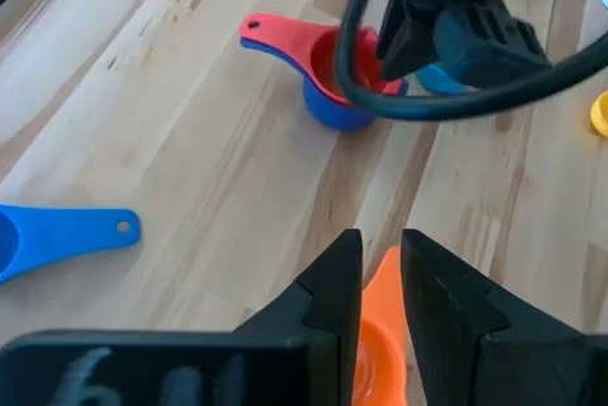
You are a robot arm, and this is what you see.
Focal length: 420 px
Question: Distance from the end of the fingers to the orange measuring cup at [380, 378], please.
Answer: 23.3 cm

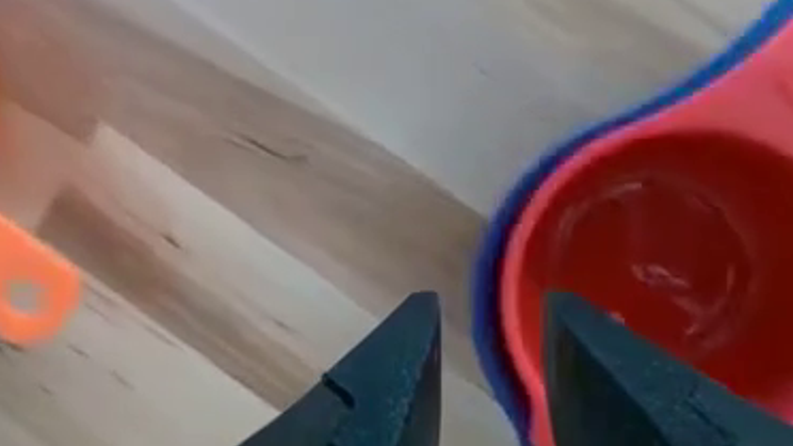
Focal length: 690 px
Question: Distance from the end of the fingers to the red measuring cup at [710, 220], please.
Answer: 9.6 cm

